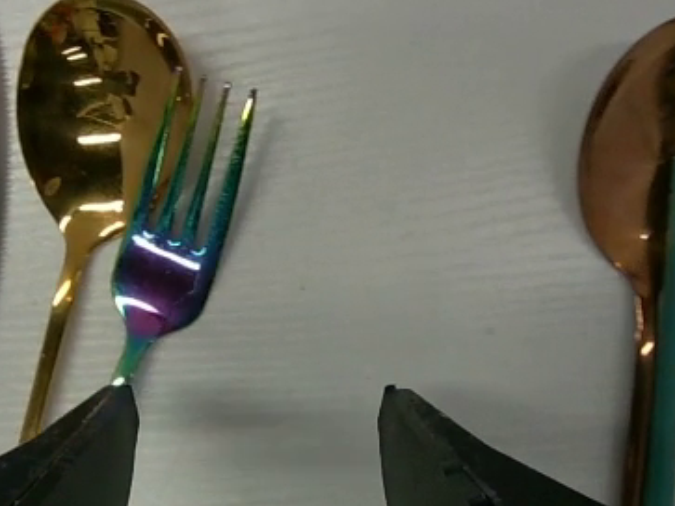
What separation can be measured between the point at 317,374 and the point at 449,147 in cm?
6.0

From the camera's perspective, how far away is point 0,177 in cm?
16.9

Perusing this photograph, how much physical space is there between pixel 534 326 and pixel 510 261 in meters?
0.016

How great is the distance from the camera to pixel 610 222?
0.164 meters

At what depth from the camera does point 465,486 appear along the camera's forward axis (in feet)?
0.298

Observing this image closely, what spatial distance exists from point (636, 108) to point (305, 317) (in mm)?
80

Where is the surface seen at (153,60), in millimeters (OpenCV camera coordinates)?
(-37, -39, 147)

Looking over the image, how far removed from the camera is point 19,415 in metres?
0.171

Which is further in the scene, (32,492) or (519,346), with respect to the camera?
(519,346)

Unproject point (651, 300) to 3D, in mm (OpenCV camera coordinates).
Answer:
(68, 11, 168)

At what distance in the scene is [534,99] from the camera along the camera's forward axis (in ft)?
0.557

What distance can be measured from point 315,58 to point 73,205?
6.4 cm

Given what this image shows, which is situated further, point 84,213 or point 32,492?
point 84,213

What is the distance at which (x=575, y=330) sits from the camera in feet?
0.561

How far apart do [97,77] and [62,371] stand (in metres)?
0.071

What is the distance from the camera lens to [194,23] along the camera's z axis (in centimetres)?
16.8

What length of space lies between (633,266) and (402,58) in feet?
0.224

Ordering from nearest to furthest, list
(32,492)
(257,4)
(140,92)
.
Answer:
(32,492), (140,92), (257,4)

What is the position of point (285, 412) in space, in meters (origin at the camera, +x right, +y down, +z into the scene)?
(-0.012, 0.038, 0.171)

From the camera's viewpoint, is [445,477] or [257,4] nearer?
[445,477]

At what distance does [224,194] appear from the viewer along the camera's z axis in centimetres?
16.6

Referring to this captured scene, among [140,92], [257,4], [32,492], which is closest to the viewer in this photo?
[32,492]

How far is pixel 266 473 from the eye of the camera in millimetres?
171
